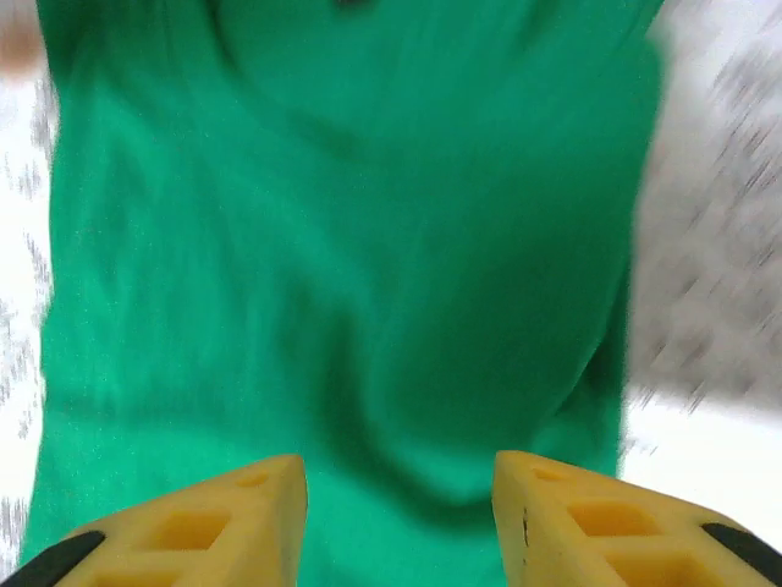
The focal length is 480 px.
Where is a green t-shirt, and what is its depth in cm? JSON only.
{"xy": [343, 219], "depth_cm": 17.0}
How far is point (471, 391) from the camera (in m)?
0.16
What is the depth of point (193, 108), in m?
0.18
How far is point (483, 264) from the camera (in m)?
0.16
